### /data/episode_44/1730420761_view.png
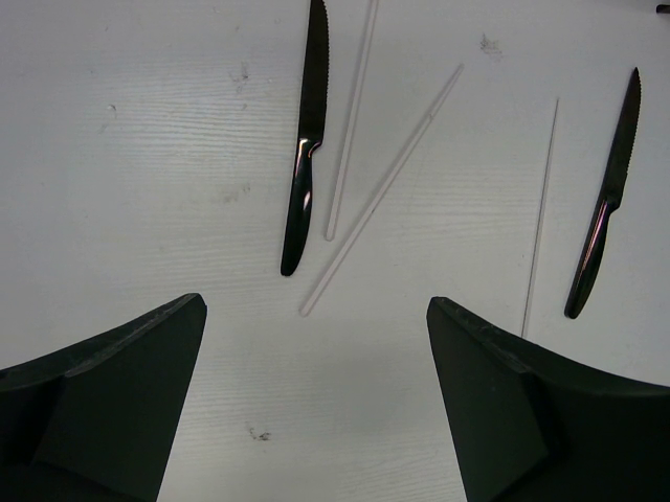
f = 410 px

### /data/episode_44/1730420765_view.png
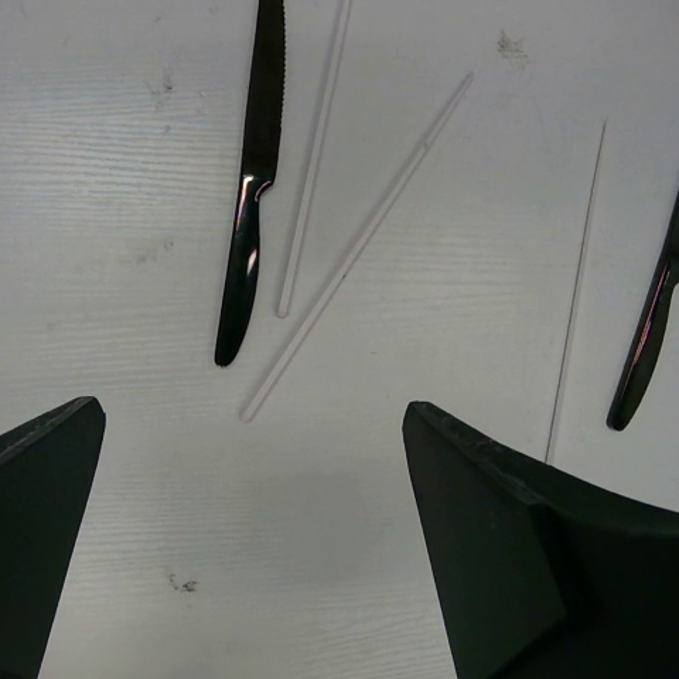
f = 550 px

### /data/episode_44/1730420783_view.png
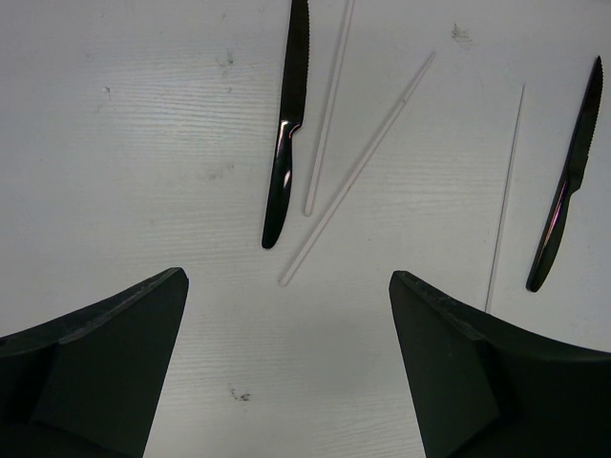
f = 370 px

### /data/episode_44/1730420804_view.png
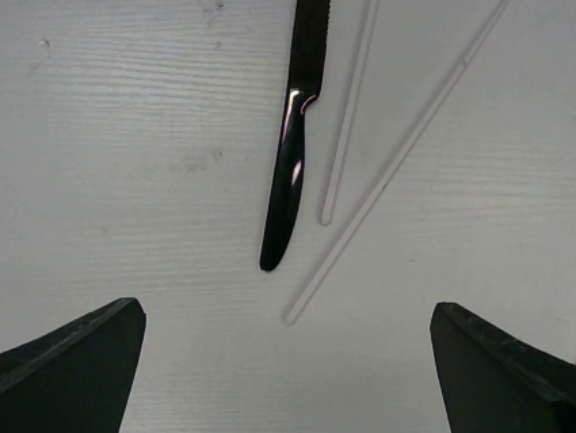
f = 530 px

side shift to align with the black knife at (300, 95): right 0.1 centimeters
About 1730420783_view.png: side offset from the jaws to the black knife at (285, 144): left 0.8 centimeters
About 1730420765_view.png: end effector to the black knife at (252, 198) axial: 16.8 centimeters
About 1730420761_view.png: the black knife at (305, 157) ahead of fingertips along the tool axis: 16.9 centimeters
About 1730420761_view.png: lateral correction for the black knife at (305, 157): left
